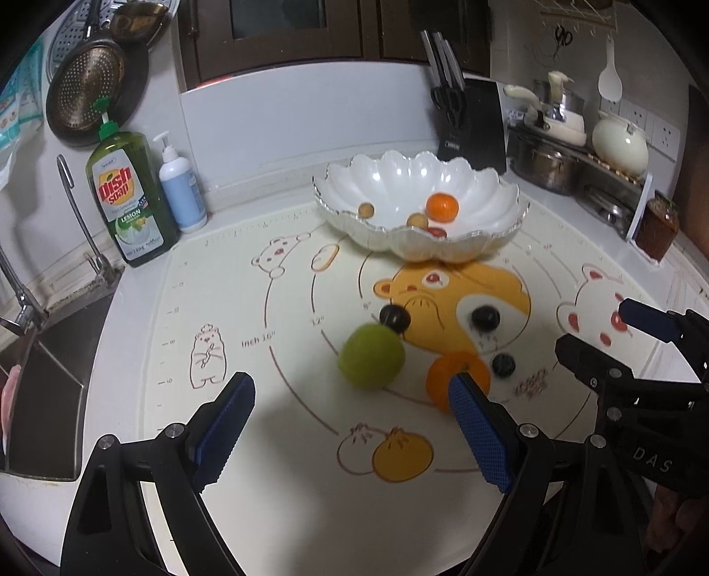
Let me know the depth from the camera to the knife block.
Looks like 413 millimetres.
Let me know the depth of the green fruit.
Looks like 176 millimetres.
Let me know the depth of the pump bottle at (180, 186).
Looks like 348 millimetres.
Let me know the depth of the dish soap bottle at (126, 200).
Looks like 282 millimetres.
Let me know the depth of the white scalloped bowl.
Looks like 337 millimetres.
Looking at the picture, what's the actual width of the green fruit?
It measures about 43 millimetres.
